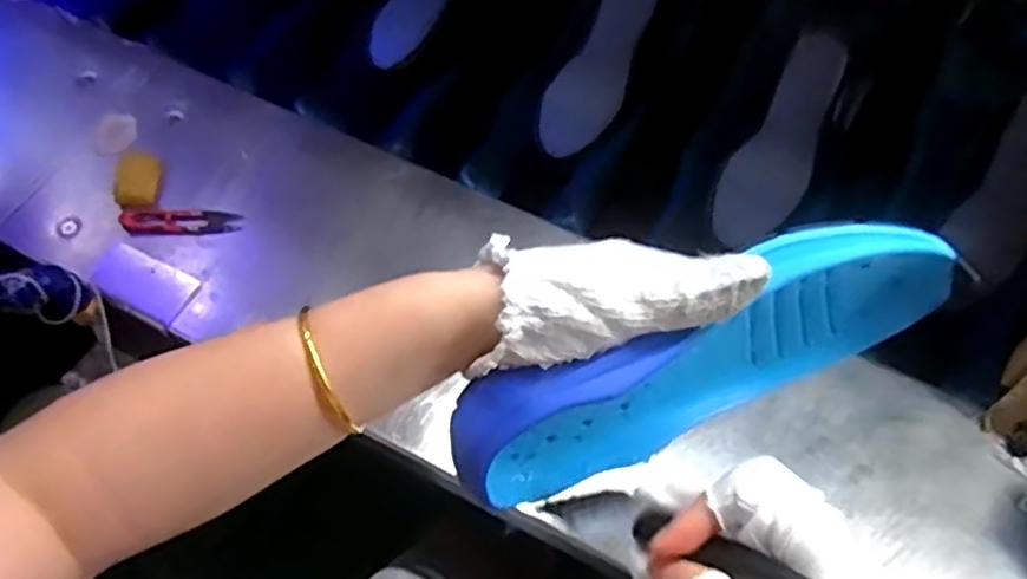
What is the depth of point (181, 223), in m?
0.693
